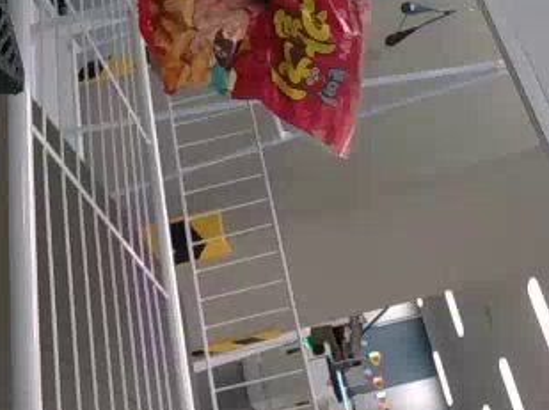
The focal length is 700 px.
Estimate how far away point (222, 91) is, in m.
0.588
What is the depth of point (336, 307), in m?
2.373
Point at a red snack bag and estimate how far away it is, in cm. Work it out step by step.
Position in the image: (299, 61)
Edge pixels: (248, 39), (361, 51)
Size in pixels = √((361 − 248)² + (51 − 39)²) = 114 px
Physical size ≈ 9.2 cm
Distance = focal length × physical size / size in pixels = 700 × 9.2 / 114 = 56.5 cm
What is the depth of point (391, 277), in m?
2.236
